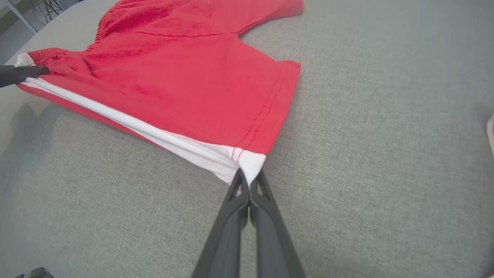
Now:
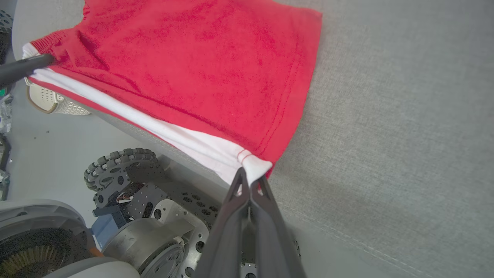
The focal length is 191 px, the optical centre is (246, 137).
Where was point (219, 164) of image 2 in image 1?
moved
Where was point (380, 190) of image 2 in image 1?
out of view
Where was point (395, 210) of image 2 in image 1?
out of view
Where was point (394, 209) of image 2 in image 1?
out of view
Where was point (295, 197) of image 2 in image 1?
out of view
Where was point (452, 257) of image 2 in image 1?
out of view
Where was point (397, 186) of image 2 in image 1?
out of view
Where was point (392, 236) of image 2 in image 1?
out of view
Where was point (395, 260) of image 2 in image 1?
out of view
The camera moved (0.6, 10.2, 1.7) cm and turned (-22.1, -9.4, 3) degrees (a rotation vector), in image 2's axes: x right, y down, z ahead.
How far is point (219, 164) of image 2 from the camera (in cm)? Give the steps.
In image 1: it moved, so can't triangulate
Estimated depth ≈ 13.2 cm
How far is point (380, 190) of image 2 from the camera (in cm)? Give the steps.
In image 1: out of view, so can't triangulate
Estimated depth ≈ 11.8 cm
